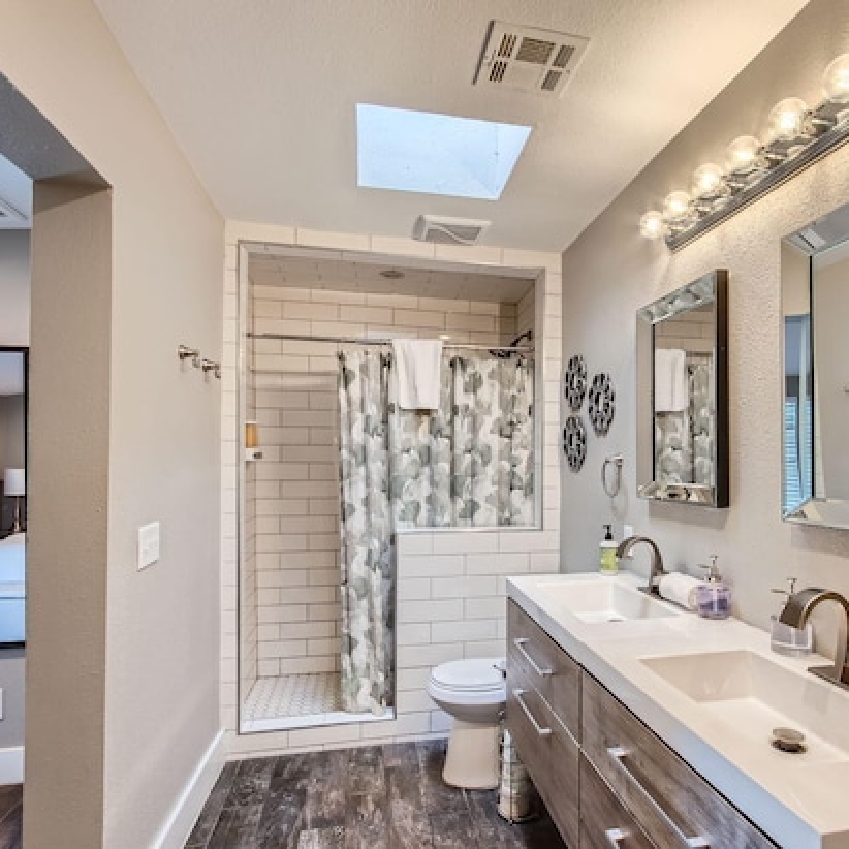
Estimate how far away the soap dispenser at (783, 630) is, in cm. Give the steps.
Opposite edges: (792, 577), (792, 656)
True span ≈ 17.6 cm
Apparent span = 656 - 577 = 79 px
Focal length ≈ 610 px
Distance = focal length · true span / apparent span = 610 · 17.6 / 79 = 135.9 cm
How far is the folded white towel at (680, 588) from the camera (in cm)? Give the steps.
Opposite edges: (658, 583), (697, 595)
True span ≈ 12.4 cm
Apparent span = √((697 - 658)² + (595 - 583)²) = 41 px
Distance = focal length · true span / apparent span = 610 · 12.4 / 41 = 184.5 cm
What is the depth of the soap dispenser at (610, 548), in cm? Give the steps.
Opposite edges: (609, 524), (608, 573)
True span ≈ 19.3 cm
Apparent span = √((609 - 608)² + (573 - 524)²) = 49 px
Distance = focal length · true span / apparent span = 610 · 19.3 / 49 = 240.3 cm
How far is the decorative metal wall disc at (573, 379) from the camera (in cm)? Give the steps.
Opposite edges: (575, 354), (574, 412)
True span ≈ 27.0 cm
Apparent span = √((575 - 574)² + (412 - 354)²) = 58 px
Distance = focal length · true span / apparent span = 610 · 27.0 / 58 = 284.0 cm
